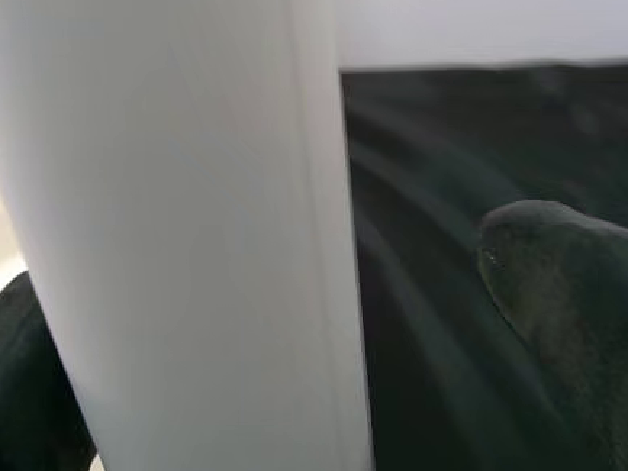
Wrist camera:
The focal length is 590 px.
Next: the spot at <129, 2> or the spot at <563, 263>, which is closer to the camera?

That would be the spot at <129, 2>.

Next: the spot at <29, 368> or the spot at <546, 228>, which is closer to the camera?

That would be the spot at <29, 368>.

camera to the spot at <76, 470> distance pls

Looks like 6.9 cm.

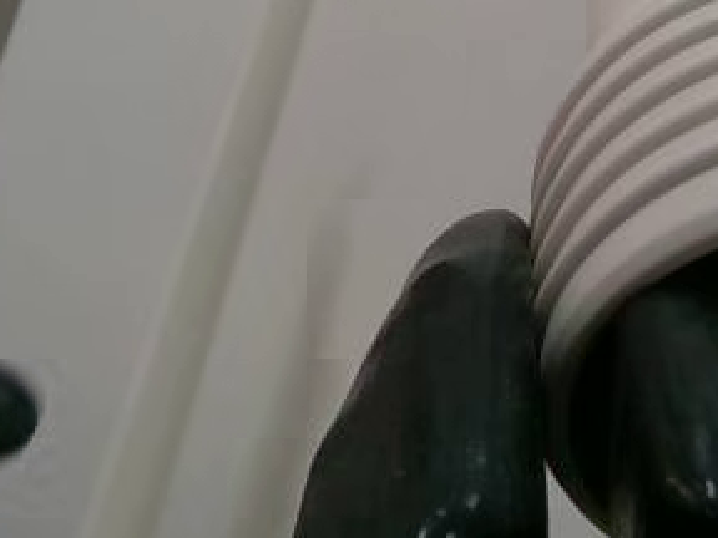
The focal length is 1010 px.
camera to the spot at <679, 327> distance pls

Looks like 6.1 cm.

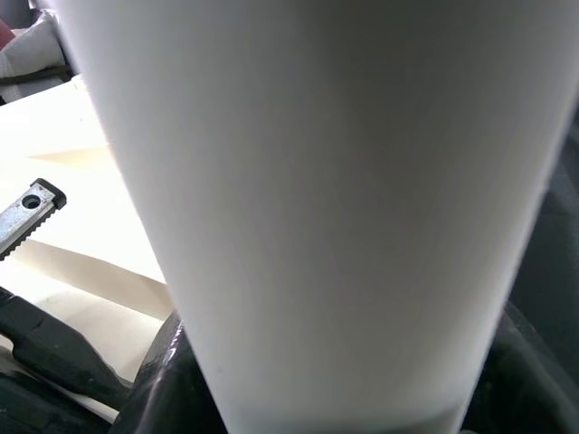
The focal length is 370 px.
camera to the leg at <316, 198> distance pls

Looks like 4.4 cm.

